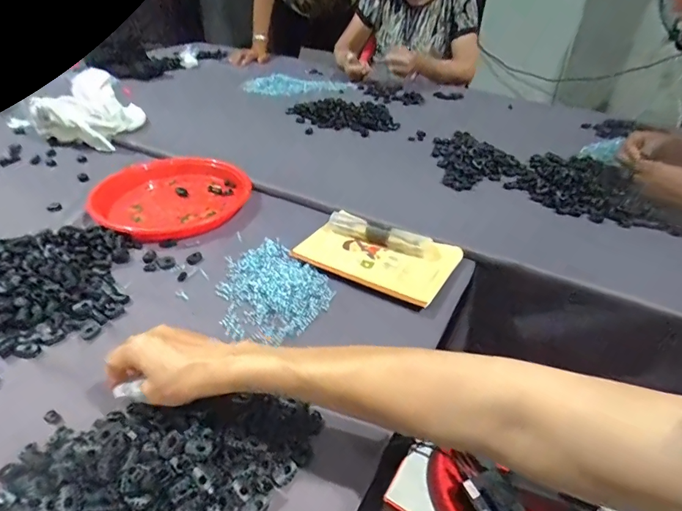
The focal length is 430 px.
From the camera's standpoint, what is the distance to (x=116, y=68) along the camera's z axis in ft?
4.729

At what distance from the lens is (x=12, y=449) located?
380 mm

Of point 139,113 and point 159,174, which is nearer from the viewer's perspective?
point 159,174

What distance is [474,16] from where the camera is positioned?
1.489m

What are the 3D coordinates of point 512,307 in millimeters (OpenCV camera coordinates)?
(264, 80, 657)

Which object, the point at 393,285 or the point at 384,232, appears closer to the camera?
the point at 393,285

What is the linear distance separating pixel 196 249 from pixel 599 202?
2.209ft

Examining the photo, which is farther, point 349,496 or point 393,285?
point 393,285

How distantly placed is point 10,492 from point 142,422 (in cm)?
10.4

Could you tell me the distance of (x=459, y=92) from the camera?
1469mm

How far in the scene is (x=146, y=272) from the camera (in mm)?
591

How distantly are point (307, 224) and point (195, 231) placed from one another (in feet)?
0.583

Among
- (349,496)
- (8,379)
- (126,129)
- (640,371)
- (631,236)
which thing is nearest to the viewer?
(349,496)

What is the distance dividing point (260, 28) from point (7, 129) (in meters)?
1.114

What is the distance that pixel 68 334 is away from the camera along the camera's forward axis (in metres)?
0.497

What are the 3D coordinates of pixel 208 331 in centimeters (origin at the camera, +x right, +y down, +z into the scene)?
(-15.7, 9.0, 50.7)

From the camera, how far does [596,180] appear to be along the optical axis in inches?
31.30

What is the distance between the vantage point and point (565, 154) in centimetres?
136.0

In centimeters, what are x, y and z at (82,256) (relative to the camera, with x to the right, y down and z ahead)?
(-36.3, 0.1, 60.0)

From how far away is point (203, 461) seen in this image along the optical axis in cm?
35.5

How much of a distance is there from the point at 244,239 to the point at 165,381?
1.144ft

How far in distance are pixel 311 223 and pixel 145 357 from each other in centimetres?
38.6

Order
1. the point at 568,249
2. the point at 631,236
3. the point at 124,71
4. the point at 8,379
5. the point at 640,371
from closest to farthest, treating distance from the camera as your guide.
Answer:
the point at 8,379
the point at 640,371
the point at 631,236
the point at 568,249
the point at 124,71
